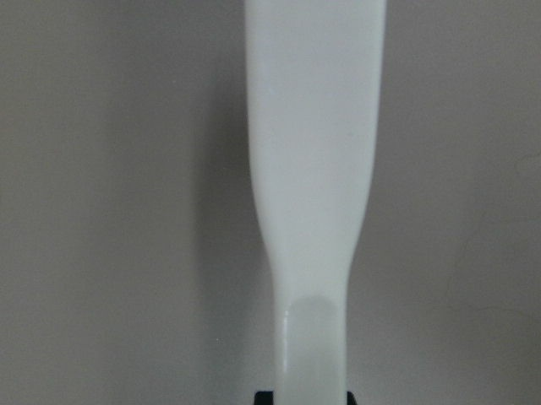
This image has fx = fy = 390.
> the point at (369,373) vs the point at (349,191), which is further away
the point at (369,373)
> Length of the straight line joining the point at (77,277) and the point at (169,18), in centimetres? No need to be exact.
around 20 centimetres
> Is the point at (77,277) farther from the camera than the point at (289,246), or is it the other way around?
the point at (77,277)
